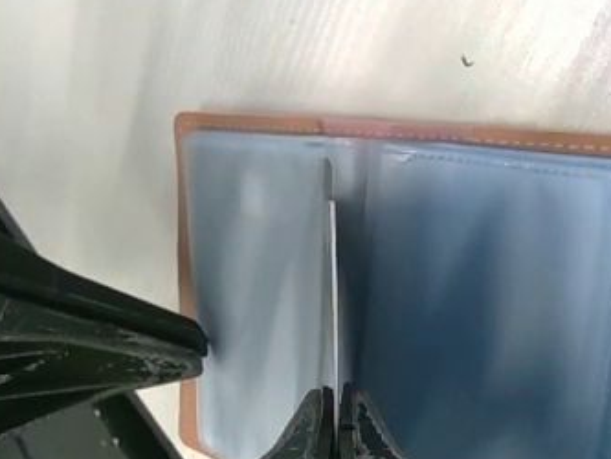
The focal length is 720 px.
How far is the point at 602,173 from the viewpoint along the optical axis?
0.13m

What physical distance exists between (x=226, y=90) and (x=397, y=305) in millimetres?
87

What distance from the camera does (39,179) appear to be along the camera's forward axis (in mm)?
308

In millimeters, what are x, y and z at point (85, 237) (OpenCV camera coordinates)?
(-83, 4, 281)

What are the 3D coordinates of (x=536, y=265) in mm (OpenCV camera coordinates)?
(44, 7, 135)

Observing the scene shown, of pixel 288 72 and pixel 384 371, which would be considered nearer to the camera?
pixel 384 371

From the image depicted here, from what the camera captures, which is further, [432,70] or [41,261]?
[41,261]

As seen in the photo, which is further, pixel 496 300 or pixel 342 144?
pixel 342 144

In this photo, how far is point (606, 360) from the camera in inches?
4.81

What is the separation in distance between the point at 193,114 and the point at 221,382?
0.264ft

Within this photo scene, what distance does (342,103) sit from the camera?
178 millimetres

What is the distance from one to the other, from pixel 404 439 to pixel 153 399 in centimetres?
11.8

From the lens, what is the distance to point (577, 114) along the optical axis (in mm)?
133

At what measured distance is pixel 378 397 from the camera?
167 mm

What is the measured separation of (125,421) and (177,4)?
14.9cm

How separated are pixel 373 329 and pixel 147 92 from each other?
12.2 cm

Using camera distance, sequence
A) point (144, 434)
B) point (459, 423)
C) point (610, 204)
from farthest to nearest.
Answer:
point (144, 434) → point (459, 423) → point (610, 204)

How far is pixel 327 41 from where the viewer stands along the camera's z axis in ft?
0.60

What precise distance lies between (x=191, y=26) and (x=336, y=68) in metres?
0.06

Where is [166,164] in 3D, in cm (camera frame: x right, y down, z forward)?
(-4.4, -2.0, 23.7)

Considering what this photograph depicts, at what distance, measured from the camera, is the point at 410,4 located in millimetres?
162

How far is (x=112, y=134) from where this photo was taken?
0.26m

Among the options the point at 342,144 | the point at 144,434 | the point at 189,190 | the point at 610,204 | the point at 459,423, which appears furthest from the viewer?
the point at 144,434
